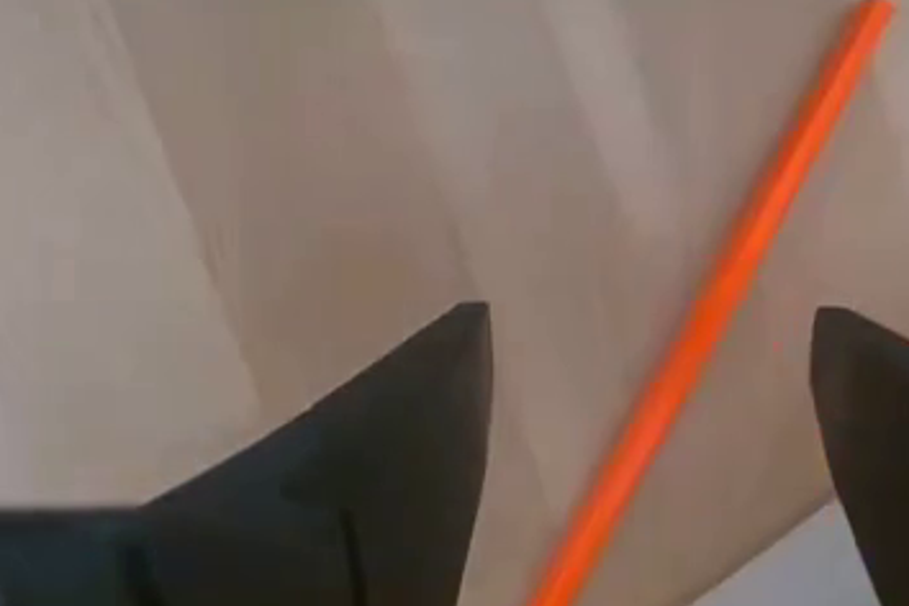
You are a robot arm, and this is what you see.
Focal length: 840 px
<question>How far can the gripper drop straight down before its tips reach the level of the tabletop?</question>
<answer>The drop is 0.06 m.</answer>
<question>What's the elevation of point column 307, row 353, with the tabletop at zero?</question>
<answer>It's 0.00 m up.</answer>
